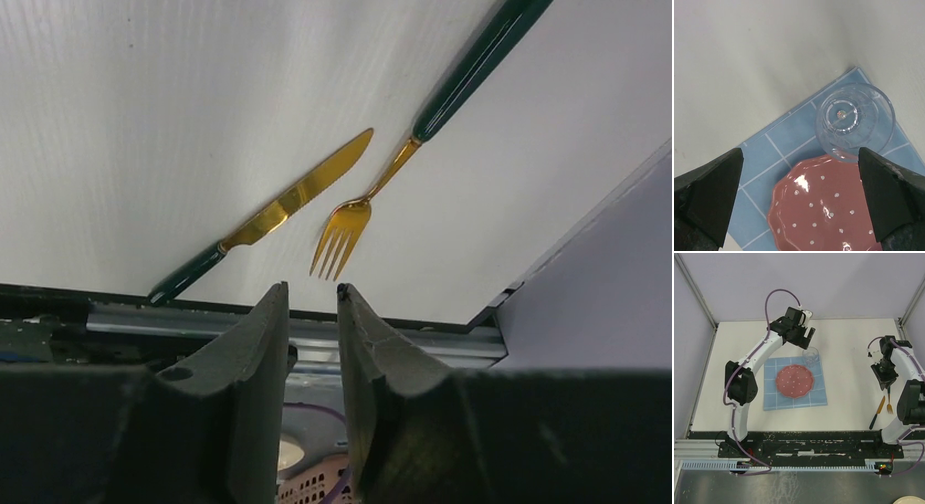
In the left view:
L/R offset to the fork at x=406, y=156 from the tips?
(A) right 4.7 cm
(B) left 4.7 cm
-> A
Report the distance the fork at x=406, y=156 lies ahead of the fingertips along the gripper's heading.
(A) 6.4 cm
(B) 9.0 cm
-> B
